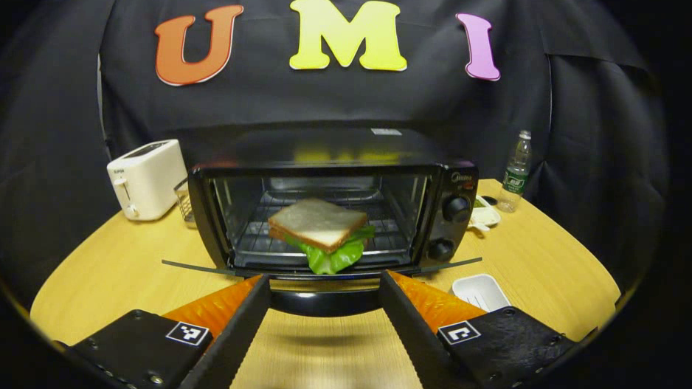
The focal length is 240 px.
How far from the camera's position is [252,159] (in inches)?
8.55

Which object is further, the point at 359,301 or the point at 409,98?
the point at 409,98

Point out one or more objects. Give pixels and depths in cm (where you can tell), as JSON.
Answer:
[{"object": "door", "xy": [324, 303], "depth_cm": 14.0}, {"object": "oven", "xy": [331, 202]}, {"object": "sandwich", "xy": [321, 233], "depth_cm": 27.4}]

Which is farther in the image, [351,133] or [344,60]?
[344,60]

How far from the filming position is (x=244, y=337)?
8.5cm

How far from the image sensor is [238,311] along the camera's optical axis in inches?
3.59

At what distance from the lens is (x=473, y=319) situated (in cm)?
7.5

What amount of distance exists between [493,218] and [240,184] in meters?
0.46

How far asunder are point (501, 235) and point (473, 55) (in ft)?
1.91

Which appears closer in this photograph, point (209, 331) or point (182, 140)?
point (209, 331)

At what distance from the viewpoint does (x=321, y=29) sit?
467 millimetres

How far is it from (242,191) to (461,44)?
737 mm

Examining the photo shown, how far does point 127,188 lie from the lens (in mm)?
309

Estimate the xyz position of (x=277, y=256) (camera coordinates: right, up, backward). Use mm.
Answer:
(-86, -91, -283)

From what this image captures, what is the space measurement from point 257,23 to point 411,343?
0.73 meters

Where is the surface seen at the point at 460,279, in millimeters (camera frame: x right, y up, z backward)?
(142, -120, -248)

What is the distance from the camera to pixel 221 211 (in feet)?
0.78

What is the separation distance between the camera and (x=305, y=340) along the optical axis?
0.684 ft
